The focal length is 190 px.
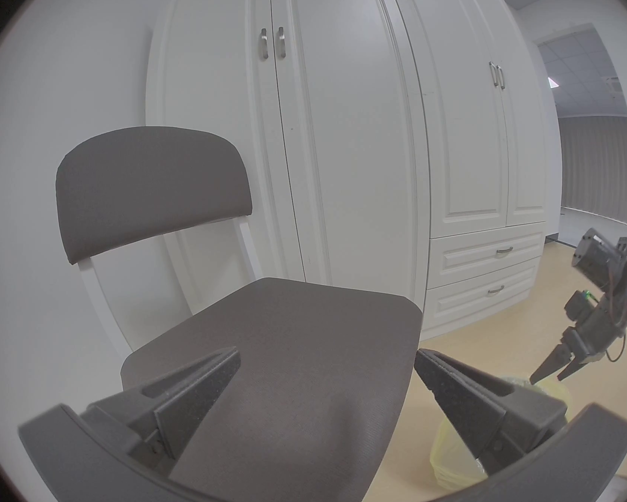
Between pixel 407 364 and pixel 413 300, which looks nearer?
pixel 407 364

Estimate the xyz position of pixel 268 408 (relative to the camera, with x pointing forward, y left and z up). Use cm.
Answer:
(14.8, 4.5, -14.7)

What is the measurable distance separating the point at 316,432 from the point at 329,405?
0.029 metres

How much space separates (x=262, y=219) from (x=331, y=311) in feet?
1.047

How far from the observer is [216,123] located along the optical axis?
0.421 metres

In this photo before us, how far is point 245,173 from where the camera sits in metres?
0.437

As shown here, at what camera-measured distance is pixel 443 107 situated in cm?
42.6

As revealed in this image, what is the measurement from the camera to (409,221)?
526 millimetres

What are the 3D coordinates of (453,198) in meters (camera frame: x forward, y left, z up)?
(0.511, -0.440, 0.172)

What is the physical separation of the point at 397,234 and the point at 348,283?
20.7cm

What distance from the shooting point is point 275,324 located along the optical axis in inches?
10.94

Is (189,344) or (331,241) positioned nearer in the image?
(189,344)

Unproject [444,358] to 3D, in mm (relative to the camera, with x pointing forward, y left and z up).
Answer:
(66, -57, -47)

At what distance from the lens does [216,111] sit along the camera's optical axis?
16.19 inches

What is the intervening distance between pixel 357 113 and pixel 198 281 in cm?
65.5

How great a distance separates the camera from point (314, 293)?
35.5 cm

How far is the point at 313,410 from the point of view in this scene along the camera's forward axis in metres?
0.142

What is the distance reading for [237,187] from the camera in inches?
16.36

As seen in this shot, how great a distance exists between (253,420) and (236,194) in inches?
16.23

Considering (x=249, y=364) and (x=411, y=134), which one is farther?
(x=411, y=134)

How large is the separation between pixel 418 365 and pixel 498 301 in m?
1.009

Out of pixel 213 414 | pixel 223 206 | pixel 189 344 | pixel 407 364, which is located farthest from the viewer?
pixel 223 206

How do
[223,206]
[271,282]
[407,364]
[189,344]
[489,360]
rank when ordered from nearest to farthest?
1. [407,364]
2. [189,344]
3. [223,206]
4. [271,282]
5. [489,360]
